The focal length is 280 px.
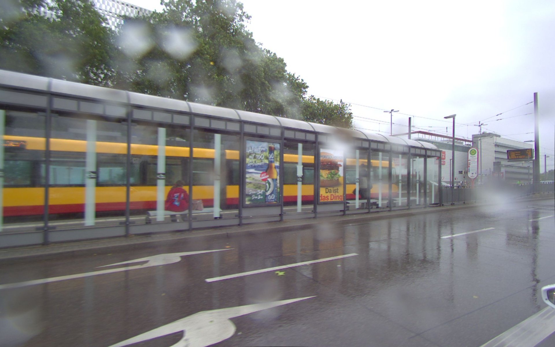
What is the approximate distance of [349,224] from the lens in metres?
8.81

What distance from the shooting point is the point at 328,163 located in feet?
32.0

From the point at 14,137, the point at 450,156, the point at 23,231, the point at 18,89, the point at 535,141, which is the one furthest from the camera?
the point at 535,141

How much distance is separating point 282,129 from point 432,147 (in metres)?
8.93

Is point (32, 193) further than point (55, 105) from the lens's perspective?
Yes

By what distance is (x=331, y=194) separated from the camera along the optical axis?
9829 millimetres

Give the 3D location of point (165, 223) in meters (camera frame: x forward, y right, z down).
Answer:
(6.66, -2.67, 1.08)

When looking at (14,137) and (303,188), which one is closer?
(14,137)

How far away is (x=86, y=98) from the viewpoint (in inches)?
227

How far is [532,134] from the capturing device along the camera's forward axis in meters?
24.9

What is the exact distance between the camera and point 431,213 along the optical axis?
453 inches

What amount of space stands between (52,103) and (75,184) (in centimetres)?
677

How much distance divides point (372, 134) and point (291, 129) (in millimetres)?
4378

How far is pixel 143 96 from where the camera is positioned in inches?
260

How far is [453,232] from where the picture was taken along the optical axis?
24.9 feet

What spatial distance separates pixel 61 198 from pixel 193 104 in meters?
7.40

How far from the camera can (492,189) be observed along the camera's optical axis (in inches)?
715

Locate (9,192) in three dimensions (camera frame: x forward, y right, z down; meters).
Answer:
(9.93, -9.42, 0.55)

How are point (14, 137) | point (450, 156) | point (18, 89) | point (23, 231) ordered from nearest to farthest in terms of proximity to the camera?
point (18, 89), point (23, 231), point (14, 137), point (450, 156)

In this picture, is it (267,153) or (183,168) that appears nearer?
(183,168)

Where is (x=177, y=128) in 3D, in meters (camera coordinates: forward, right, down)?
(8.55, -3.08, -1.35)

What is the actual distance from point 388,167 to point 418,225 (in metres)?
4.76

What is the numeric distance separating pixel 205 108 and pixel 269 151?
6.95 ft
